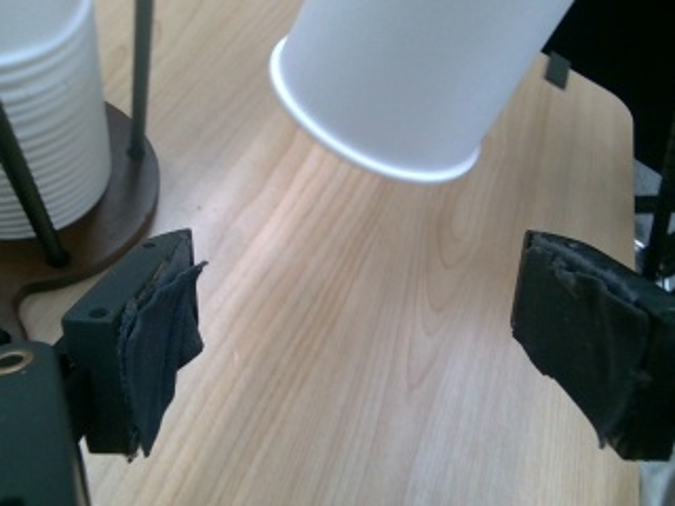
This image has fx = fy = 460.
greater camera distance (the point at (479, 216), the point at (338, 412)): point at (479, 216)
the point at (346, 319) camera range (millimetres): 224
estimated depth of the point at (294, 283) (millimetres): 223
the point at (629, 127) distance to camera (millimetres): 417
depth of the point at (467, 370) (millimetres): 234
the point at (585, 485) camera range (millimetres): 226
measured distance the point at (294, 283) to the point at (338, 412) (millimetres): 63
